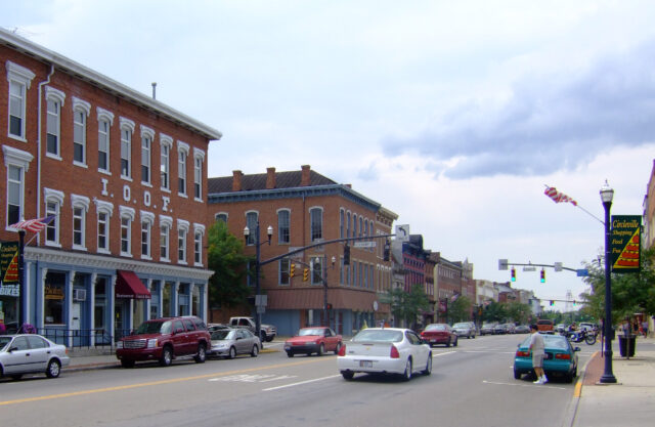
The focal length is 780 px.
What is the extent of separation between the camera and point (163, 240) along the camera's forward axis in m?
43.1

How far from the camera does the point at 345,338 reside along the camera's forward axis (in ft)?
215

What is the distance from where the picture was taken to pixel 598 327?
2271 inches

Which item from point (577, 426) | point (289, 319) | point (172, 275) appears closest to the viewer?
point (577, 426)

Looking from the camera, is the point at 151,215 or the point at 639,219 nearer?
the point at 639,219

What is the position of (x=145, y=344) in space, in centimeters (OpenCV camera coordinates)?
(-649, 468, 2772)

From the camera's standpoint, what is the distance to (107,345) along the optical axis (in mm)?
37156

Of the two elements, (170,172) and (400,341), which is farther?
(170,172)

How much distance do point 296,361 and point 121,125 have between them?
16613 millimetres

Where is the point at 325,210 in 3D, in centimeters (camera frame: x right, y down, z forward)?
(-14, -27, 6838)

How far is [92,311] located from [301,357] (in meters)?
10.4

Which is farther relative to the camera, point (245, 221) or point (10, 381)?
point (245, 221)

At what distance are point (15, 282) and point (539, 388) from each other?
18033mm

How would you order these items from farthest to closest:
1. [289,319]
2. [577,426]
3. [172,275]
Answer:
1. [289,319]
2. [172,275]
3. [577,426]

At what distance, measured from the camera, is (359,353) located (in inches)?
791

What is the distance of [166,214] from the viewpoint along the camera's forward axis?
141ft

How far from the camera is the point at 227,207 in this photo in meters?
72.1

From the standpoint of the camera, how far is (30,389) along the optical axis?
18.2 metres

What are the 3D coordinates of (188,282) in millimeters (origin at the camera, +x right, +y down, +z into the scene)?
(-8067, 3989, 45156)

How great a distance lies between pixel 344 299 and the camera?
68062mm

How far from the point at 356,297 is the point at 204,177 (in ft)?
91.9

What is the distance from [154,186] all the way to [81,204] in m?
6.41

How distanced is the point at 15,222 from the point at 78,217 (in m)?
4.40
